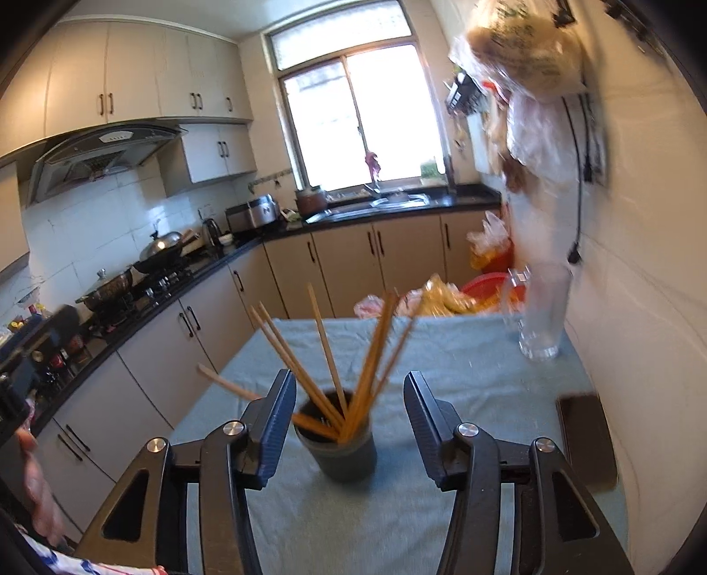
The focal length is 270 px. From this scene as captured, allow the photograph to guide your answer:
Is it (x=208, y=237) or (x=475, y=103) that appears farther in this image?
(x=208, y=237)

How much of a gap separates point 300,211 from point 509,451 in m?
1.958

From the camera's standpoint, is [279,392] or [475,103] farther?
[475,103]

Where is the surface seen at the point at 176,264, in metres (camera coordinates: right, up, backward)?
(-0.947, 0.229, -1.269)

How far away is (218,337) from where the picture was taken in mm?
1260

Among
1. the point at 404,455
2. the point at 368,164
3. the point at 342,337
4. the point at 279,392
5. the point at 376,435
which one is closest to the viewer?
the point at 279,392

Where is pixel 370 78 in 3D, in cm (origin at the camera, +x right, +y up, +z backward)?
(16.2, 166.2, -147.1)

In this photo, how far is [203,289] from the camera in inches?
46.75

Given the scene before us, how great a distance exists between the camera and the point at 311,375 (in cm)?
47.8

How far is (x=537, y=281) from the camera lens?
1.111 ft

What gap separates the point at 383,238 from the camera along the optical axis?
1.439 m

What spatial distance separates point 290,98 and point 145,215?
142.8 centimetres

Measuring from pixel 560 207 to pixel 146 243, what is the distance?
1982 millimetres

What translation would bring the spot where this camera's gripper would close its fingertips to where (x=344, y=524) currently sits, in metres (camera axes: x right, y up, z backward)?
(-0.005, -0.210, -0.103)

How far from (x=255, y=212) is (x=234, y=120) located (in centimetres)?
85.1

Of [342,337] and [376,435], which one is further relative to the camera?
[342,337]

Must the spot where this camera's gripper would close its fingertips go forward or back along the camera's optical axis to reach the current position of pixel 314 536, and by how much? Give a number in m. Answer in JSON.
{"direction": "forward", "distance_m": 0.092}

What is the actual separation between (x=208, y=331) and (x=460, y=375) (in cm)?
117.9

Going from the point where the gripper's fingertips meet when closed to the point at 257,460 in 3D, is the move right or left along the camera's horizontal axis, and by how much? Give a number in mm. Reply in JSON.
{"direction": "left", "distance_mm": 28}

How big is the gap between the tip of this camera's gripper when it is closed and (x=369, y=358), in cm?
13.9

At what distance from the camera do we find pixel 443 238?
134.3cm

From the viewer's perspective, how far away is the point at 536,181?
2.133ft

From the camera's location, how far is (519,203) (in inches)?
34.18

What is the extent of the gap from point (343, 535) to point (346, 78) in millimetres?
2347

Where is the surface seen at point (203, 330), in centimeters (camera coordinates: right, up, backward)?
(-69.4, -11.7, -117.1)

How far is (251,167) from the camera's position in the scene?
6.160 ft

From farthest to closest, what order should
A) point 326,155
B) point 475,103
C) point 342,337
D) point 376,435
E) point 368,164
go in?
point 326,155
point 368,164
point 475,103
point 342,337
point 376,435
